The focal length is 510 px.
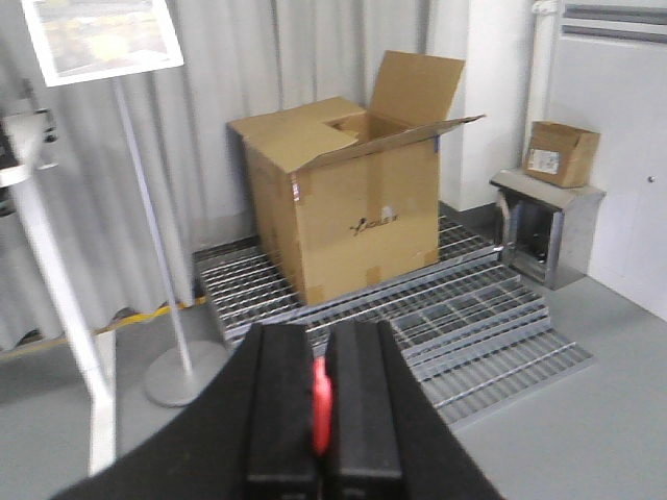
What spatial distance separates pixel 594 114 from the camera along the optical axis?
1772 millimetres

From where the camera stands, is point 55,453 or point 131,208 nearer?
point 55,453

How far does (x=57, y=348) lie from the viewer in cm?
181.7

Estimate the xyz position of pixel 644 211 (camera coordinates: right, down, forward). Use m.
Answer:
(1.046, -0.047, 1.682)

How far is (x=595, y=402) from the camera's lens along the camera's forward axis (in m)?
1.420

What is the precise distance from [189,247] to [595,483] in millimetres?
1468

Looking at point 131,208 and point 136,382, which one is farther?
point 131,208

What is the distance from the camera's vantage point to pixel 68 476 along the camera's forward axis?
4.374 ft

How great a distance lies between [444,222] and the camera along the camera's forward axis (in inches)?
78.44

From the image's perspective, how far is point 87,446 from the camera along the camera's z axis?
1.423m

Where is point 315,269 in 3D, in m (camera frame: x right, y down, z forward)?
(-0.020, 0.126, 1.516)

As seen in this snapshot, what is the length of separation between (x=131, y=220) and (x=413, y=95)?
104.7 centimetres

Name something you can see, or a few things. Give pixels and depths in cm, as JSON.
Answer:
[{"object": "red spoon", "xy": [321, 406], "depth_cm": 9.1}]

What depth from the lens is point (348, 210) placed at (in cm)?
148.6

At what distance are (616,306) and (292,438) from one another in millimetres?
1995

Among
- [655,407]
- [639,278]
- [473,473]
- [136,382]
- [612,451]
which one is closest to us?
[473,473]

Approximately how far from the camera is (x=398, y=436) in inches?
3.15

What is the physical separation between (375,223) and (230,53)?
2.638 feet
